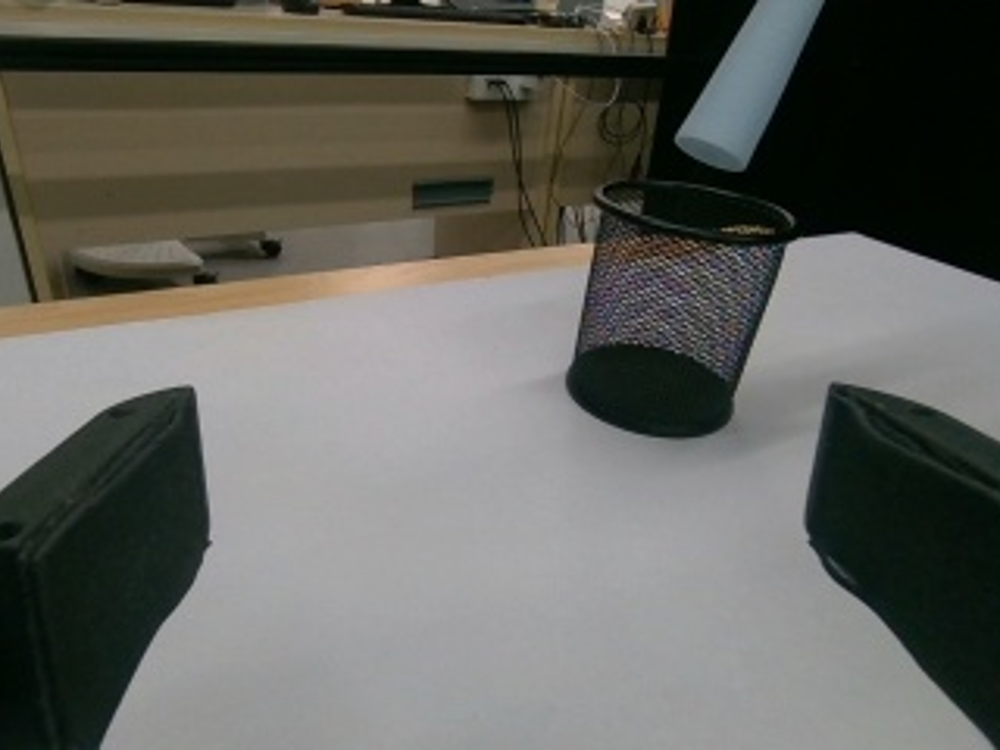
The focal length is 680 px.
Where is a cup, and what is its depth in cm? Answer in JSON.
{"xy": [692, 239], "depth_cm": 26.8}
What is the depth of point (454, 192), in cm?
159.6
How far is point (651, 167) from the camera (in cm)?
150.8
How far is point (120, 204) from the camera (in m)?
1.301
